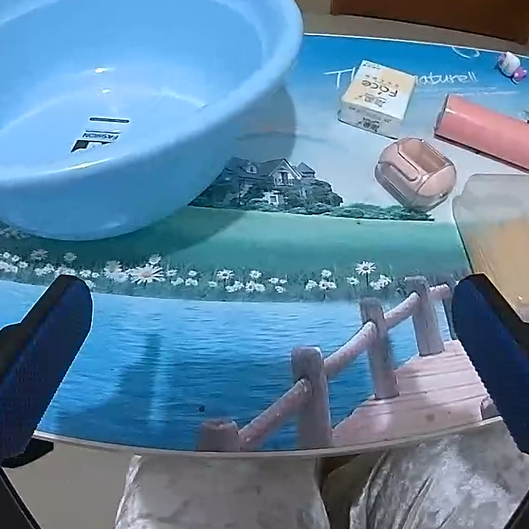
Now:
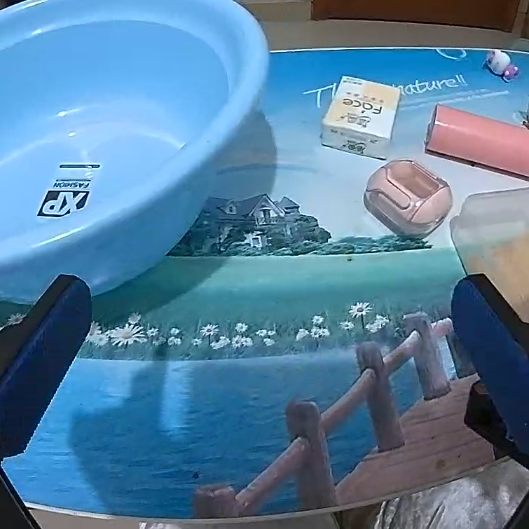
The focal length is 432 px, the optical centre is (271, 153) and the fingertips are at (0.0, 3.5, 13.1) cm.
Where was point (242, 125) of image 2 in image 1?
[267, 92]
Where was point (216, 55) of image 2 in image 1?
[251, 25]
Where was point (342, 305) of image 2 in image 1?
[349, 263]
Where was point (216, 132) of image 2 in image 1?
[243, 94]
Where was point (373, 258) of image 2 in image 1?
[380, 225]
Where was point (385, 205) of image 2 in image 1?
[395, 177]
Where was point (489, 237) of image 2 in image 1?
[487, 217]
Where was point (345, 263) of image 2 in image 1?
[354, 225]
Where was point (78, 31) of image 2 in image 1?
out of view
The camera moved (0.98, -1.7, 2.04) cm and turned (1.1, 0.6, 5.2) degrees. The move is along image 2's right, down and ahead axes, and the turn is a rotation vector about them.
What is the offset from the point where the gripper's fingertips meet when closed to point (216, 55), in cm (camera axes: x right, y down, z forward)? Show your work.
Match in image 1: (251, 25)
Lens distortion: small
Corrected for the turn = (251, 25) rotated by (-1.1, -0.6, -5.2) degrees = (235, 36)
Disparity in x = 235 − 216 = 19 px
Pixels from centre = 235 − 271 = -36 px
Depth = (focal length × move right − pixels from centre × move ahead) ÷ disparity = (432 × 0.98 − (-36) × 2.04) ÷ 19 = (423.36 − (-73.44)) ÷ 19 = 496.8 ÷ 19 = 26.1 cm
Right of the camera ≈ -3.4 cm
Down from the camera ≈ -6.1 cm
From the fingertips = (right, down, depth) − fingertips = (-3.4, -6.1, 26.1) − (0.0, 3.5, 13.1) = (-3.4, -9.6, 13.0) cm
Would the fingertips close on that exact spot? no
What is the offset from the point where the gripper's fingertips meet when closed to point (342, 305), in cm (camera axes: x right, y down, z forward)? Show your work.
Match in image 1: (349, 263)
Lens distortion: too large to triangulate
Depth by eye ≈ 20.8 cm
Right of the camera ≈ 3.6 cm
Down from the camera ≈ 7.8 cm
From the fingertips = (right, down, depth) − fingertips = (3.6, 7.8, 20.8) − (0.0, 3.5, 13.1) = (3.6, 4.3, 7.7) cm
Would the fingertips close on that exact spot? no
